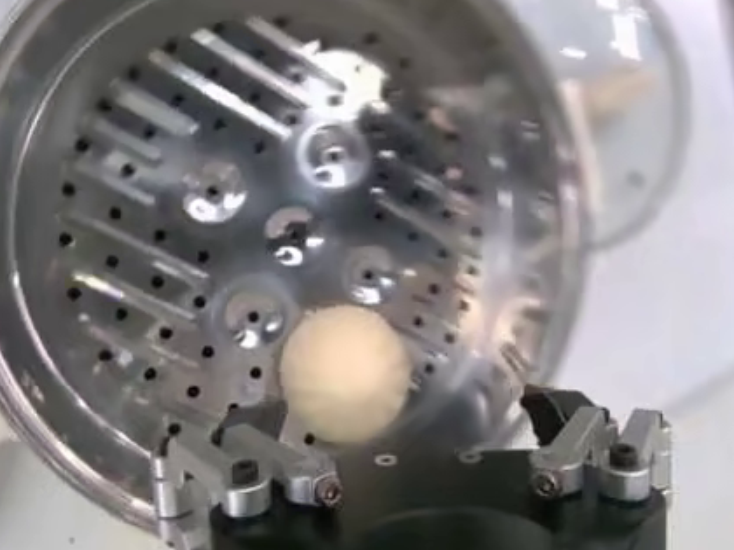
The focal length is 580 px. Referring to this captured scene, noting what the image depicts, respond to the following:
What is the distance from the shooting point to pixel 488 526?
131 mm

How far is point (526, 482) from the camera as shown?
15.1 cm

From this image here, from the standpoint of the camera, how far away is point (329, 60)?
326 mm

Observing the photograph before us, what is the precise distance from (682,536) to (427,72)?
0.398 m

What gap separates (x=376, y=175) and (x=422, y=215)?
37 mm

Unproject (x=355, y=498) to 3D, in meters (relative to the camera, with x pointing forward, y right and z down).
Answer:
(0.147, -0.003, 0.057)

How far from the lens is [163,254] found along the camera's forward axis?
0.305 meters

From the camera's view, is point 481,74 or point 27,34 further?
point 481,74

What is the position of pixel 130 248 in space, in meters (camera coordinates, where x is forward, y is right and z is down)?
(0.300, -0.123, -0.014)

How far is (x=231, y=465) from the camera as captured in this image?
0.505 ft

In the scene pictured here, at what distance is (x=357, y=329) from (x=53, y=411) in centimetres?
14.4

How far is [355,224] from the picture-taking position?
33.5 centimetres

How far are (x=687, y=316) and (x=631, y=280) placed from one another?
90 millimetres

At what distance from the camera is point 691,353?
2.022 feet

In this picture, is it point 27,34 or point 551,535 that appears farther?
point 27,34

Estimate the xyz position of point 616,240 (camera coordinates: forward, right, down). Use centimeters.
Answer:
(56.7, 24.8, -3.5)

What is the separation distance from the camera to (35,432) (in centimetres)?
22.5

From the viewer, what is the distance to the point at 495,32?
0.943 feet

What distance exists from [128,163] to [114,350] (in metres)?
0.097

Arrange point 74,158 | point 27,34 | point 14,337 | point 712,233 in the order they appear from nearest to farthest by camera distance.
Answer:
point 27,34
point 14,337
point 74,158
point 712,233

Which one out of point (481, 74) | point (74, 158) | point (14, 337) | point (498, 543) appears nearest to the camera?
point (498, 543)

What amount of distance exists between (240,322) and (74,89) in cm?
14.2

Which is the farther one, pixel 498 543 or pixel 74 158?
pixel 74 158
